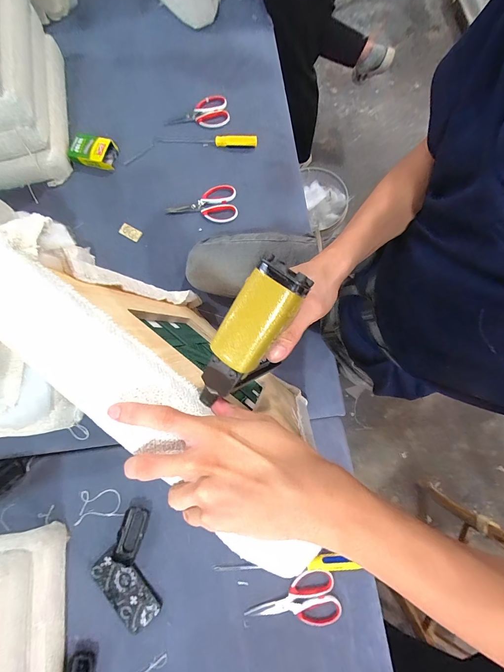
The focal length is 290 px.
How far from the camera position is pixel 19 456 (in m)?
0.70

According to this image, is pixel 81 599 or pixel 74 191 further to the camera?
pixel 74 191

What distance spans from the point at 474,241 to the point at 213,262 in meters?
0.47

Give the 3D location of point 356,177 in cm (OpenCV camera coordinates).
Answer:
(58.7, -90.5, 160.4)

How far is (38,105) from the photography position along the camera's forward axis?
844 millimetres

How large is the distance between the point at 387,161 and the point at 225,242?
1.52 metres

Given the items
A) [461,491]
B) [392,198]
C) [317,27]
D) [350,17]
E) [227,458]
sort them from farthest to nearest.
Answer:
[350,17] → [461,491] → [317,27] → [392,198] → [227,458]

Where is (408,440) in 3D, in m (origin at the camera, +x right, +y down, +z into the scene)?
(0.729, 0.482, 1.336)

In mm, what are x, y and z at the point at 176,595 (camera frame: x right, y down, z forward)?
(-162, 553, 619)

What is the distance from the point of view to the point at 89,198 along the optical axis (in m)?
0.84

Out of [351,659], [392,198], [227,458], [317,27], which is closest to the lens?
[227,458]

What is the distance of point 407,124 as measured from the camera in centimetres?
161.3

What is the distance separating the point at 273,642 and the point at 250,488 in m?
0.65

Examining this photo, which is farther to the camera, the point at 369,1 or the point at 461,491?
the point at 369,1

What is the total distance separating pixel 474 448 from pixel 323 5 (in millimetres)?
1847

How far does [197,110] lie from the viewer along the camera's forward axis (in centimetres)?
81.9

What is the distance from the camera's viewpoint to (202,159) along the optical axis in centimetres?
79.7

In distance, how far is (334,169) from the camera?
1630mm

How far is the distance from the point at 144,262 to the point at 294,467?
73.4cm

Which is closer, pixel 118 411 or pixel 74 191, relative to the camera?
pixel 118 411

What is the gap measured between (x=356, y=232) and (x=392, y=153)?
1734mm

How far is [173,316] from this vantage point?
0.51 m

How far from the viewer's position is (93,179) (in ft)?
2.70
